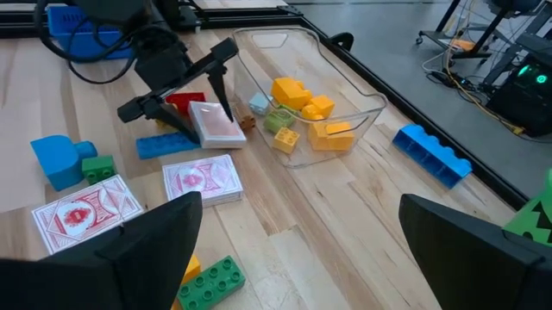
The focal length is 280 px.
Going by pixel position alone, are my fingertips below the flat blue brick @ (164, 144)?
yes

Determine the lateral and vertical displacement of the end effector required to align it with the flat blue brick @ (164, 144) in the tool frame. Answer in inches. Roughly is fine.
7 inches left and 3 inches down

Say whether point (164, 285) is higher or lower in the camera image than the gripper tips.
lower

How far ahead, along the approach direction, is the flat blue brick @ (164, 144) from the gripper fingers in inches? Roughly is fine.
11 inches

